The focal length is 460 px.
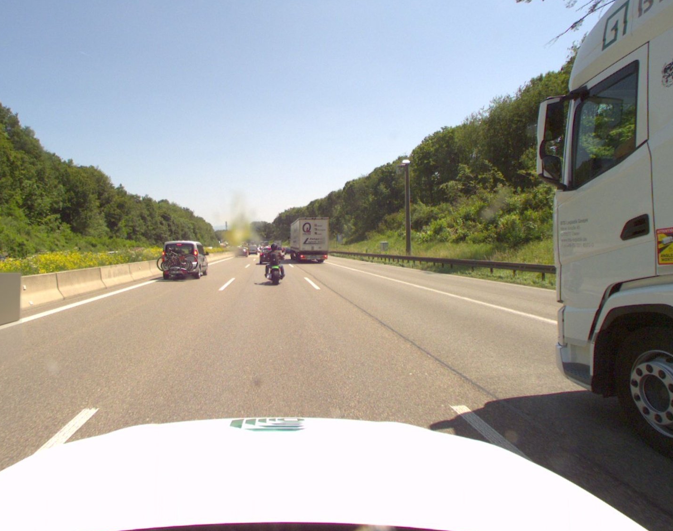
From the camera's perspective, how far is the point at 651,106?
3897 millimetres

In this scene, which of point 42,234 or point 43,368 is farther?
point 42,234

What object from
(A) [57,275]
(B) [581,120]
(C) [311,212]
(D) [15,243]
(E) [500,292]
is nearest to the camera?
(B) [581,120]

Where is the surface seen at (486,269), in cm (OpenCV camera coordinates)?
(709, 16, 2409)

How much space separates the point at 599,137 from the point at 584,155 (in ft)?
1.41

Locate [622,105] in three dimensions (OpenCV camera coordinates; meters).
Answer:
(2.26, -1.29, 4.09)

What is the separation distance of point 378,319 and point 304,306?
2594 millimetres

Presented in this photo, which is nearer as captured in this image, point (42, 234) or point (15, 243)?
point (15, 243)

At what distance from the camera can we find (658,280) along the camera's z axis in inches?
144

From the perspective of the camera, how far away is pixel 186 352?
6.36 meters

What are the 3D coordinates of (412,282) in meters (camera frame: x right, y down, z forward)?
(2.85, 0.65, 19.18)

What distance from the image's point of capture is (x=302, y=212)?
129 feet

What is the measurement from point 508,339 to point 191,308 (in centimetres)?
699

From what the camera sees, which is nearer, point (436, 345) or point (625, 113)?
point (625, 113)

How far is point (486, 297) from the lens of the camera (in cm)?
1384

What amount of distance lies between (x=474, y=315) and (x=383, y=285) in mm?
7580

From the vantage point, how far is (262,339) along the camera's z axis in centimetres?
738

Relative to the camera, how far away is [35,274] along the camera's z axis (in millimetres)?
11742

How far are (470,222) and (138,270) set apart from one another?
2579cm

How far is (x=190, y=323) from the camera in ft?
29.1

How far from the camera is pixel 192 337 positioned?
745cm

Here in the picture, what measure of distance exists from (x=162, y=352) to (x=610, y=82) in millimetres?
5844

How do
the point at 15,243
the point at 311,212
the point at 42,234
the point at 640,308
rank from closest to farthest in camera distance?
1. the point at 640,308
2. the point at 311,212
3. the point at 15,243
4. the point at 42,234
